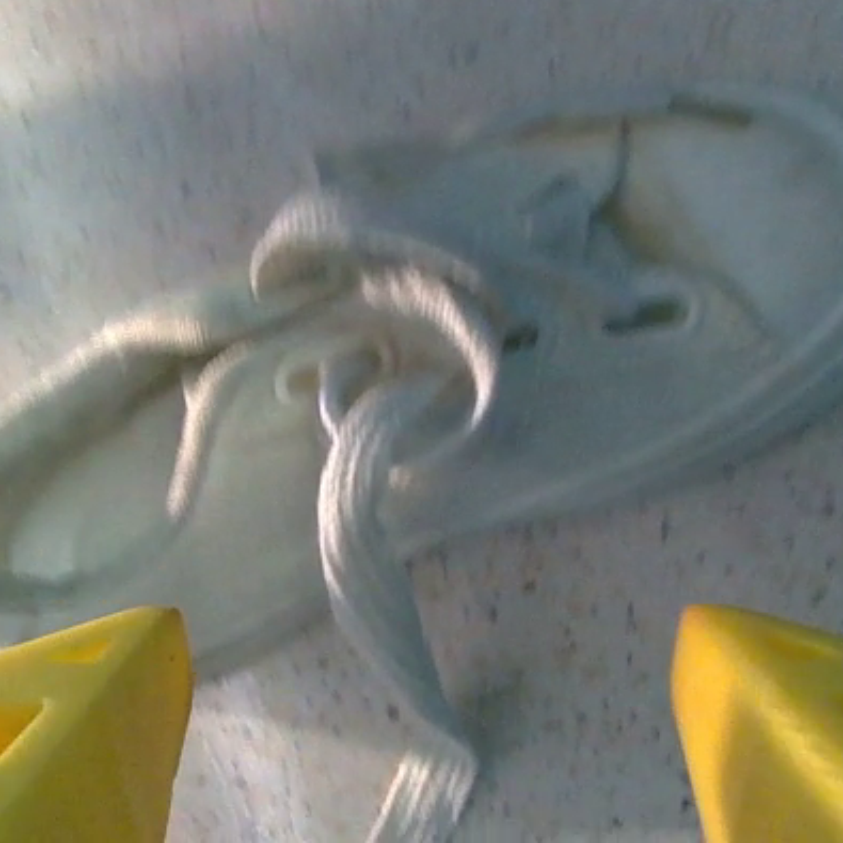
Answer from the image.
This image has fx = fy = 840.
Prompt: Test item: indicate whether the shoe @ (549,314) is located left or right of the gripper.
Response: right

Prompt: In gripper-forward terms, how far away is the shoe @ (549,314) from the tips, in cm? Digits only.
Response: 8.6

